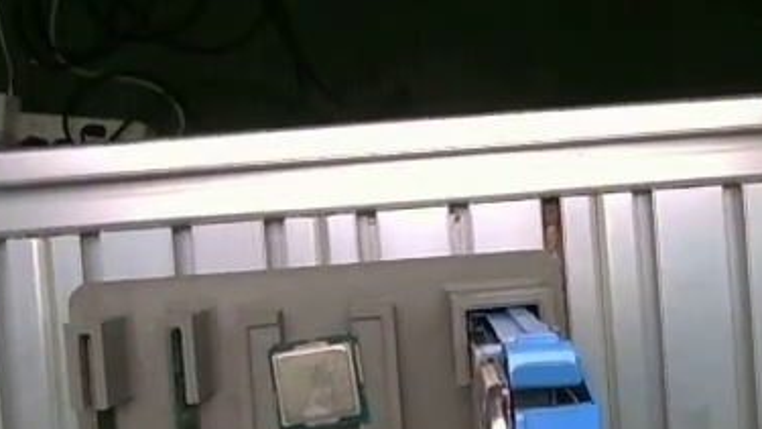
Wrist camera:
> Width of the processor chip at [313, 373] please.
Something like 3.5cm.
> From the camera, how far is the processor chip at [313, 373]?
32.7cm.
